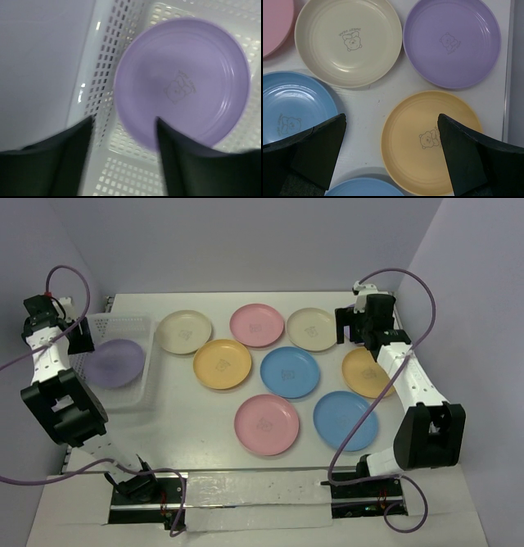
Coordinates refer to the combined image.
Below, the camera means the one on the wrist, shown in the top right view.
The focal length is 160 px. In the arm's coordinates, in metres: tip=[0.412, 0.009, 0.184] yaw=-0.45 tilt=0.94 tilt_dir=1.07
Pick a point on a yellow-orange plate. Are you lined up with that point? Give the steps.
Yellow-orange plate: at (418, 126)
Where the gripper would land if lowered vertically: (389, 112)
Error right in the image ≈ 0.059 m
Error up in the image ≈ -0.029 m
Image right, in the arm's axes = (cos(yaw), sin(yaw)) = (cos(-0.45), sin(-0.45)) = (0.900, -0.435)
Image up, in the arm's axes = (-sin(yaw), cos(yaw)) = (0.435, 0.900)
Move = error right × image right + error up × image up = 0.059 × (0.900, -0.435) + (-0.029) × (0.435, 0.900) = (0.040, -0.052) m
Target = tip + move = (0.412, 0.009) + (0.040, -0.052) = (0.452, -0.043) m
Distance to move = √(0.040² + (-0.052)²) = 0.066 m
Lined up (within 0.02 m)? 0.066 ≥ 0.02, so no
